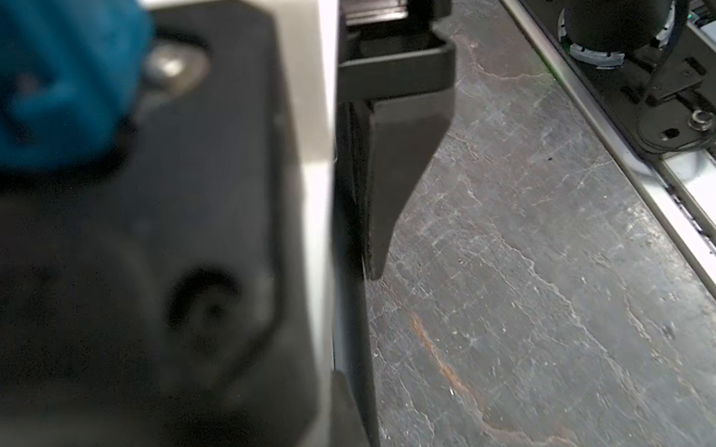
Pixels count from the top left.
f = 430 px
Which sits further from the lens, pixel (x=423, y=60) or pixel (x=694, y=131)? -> pixel (x=694, y=131)
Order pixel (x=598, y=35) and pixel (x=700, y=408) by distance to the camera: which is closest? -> pixel (x=700, y=408)
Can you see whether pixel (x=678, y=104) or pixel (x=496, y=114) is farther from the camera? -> pixel (x=496, y=114)
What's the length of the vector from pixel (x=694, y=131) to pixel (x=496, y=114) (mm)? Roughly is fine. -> 118 millimetres
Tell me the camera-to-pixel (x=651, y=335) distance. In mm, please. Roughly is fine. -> 288 millimetres
